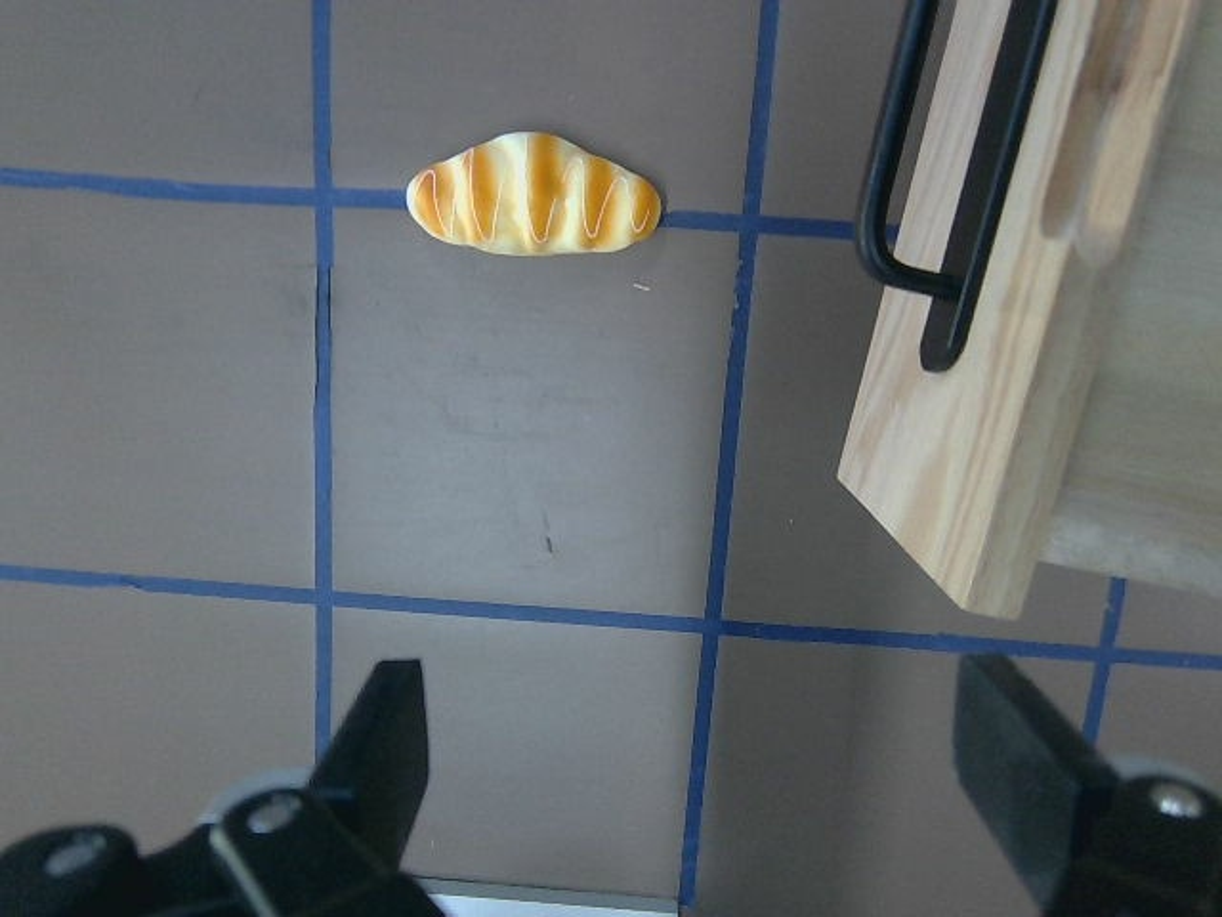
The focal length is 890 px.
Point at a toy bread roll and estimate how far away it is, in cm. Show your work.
Pixel: (535, 191)
Edge pixels: (407, 193), (659, 193)
Apparent span = 659 - 407 = 252 px
Real span: about 12.9 cm
Depth = focal length * real span / apparent span = 890 * 12.9 / 252 = 45.6 cm
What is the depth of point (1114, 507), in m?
0.223
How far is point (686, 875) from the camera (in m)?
0.557
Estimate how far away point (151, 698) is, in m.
0.546
